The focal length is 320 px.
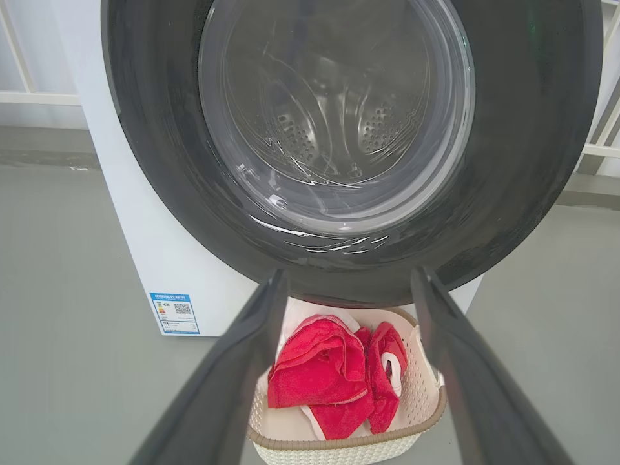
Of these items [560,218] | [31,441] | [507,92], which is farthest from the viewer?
[560,218]

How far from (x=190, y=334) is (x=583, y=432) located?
2.522ft

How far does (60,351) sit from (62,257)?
0.267 meters

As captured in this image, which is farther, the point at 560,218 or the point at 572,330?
the point at 560,218

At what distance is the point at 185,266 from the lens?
0.556m

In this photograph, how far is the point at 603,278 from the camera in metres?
0.869

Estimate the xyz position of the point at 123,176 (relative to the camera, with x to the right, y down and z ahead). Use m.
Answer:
(-0.256, -0.077, 0.467)

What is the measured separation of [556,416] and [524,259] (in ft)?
1.750

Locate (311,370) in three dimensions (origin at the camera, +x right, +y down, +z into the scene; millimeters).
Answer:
(3, 216, 481)

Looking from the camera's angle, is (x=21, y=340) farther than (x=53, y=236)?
No

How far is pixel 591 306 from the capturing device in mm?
762

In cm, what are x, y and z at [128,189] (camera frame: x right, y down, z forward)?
(-25.6, -6.0, 47.8)

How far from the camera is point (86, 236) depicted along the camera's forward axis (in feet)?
2.713

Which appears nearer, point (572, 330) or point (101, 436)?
point (101, 436)

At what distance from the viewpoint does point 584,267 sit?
2.990 feet

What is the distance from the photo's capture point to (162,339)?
613mm

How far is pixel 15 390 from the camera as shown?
516mm

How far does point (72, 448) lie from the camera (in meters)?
0.457

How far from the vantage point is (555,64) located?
0.300 m

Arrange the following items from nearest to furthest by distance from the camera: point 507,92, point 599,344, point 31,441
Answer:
1. point 507,92
2. point 31,441
3. point 599,344

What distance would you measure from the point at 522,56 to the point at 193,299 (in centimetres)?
61.0

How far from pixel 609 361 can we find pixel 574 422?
241mm

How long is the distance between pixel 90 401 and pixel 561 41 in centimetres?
79.3
